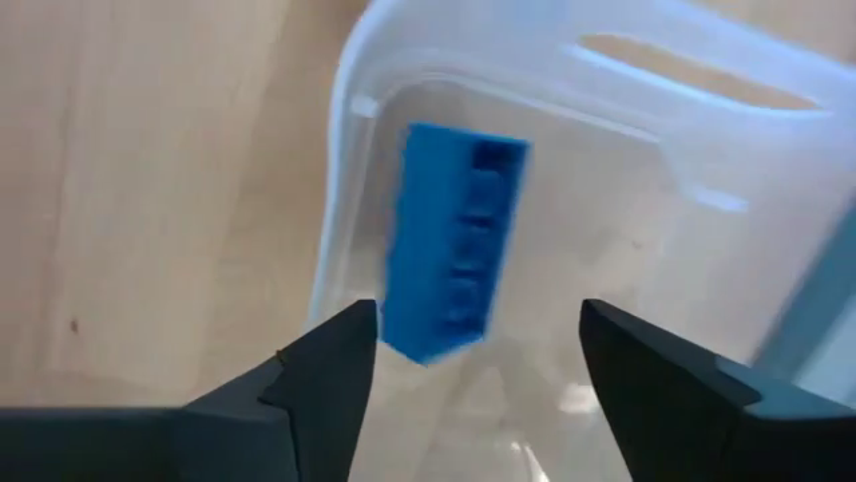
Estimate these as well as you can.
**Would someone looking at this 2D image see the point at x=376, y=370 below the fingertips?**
Yes.

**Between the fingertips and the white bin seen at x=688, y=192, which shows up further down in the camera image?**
The fingertips.

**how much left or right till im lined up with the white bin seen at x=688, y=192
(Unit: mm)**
Right by 93mm.

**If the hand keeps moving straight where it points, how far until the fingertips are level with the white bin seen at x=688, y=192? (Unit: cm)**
~7.5cm.

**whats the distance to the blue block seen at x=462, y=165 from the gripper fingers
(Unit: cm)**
~4.4cm.

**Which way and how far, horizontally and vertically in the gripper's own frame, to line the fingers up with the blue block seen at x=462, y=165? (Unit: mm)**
Left by 2mm, up by 35mm.

